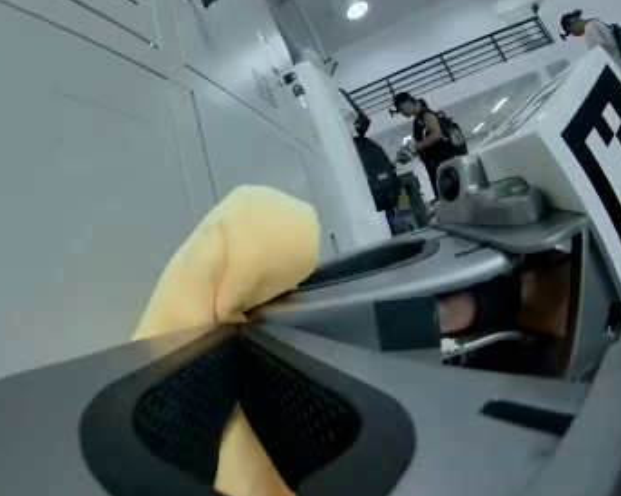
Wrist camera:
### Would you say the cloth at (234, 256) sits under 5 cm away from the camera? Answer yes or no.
no

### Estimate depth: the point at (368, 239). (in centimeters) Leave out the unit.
77.9

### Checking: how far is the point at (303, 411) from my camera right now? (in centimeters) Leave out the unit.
8.2

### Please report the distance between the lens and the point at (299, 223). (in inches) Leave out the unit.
4.2

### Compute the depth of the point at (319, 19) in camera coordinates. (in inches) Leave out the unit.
184.5

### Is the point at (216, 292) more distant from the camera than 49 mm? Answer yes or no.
yes

